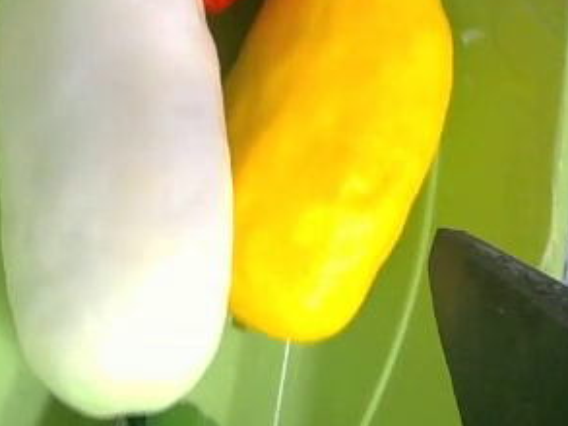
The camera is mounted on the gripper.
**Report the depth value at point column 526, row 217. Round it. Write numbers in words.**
Twenty-four centimetres

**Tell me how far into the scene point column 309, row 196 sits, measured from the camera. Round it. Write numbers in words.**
Twenty-two centimetres

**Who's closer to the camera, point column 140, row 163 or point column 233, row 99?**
Point column 140, row 163

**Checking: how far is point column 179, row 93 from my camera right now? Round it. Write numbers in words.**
Eighteen centimetres

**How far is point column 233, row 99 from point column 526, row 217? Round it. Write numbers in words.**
Nine centimetres

